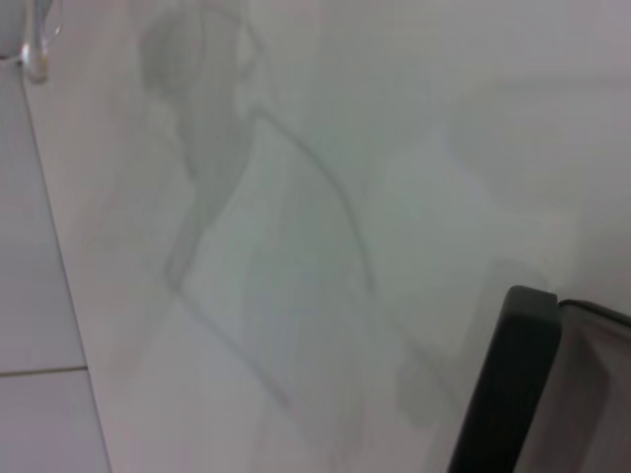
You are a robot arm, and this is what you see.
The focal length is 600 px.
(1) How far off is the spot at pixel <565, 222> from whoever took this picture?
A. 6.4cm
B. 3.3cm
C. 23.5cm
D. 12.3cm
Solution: C
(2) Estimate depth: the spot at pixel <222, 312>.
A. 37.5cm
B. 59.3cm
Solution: A
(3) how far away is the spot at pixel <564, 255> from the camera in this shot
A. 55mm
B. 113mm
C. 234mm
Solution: C
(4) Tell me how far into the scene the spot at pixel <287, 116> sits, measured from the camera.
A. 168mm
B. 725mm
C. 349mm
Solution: C
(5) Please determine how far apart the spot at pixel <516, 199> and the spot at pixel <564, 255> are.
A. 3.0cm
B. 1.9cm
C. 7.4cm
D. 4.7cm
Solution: A
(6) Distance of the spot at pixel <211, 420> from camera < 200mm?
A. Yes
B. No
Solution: B
